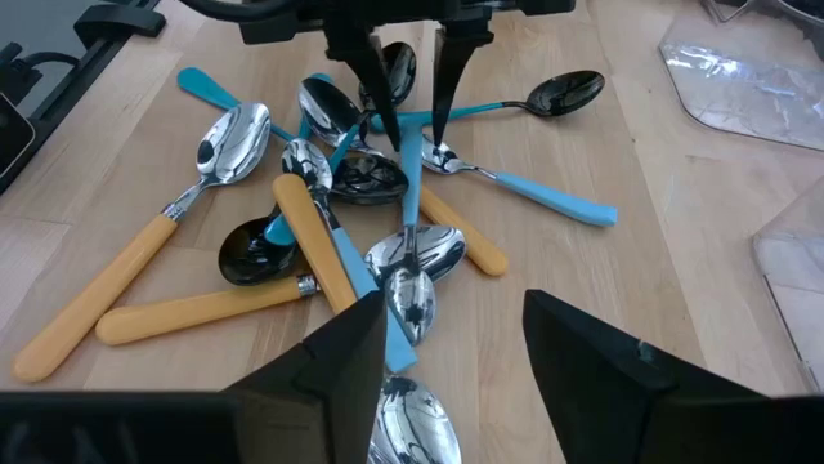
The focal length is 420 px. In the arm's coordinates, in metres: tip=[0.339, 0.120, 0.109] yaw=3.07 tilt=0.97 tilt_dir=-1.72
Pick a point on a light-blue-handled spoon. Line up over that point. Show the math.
Light-blue-handled spoon: at (411, 193)
Going straight down, the gripper lands at: (411, 402)
Error right in the image ≈ -0.002 m
Error up in the image ≈ 0.120 m
Image right, in the arm's axes = (cos(yaw), sin(yaw)) = (cos(3.07), sin(3.07)) = (-0.997, 0.072)
Image up, in the arm's axes = (-sin(yaw), cos(yaw)) = (-0.072, -0.997)
Move = error right · image right + error up · image up = -0.002 · (-0.997, 0.072) + 0.120 · (-0.072, -0.997) = (-0.007, -0.120) m
Goal = tip + move = (0.339, 0.120) + (-0.007, -0.120) = (0.332, 0.000) m
Length of the move = √((-0.007)² + (-0.120)²) = 0.120 m
Lined up before the move (within 0.02 m)? 0.120 ≥ 0.02, so no
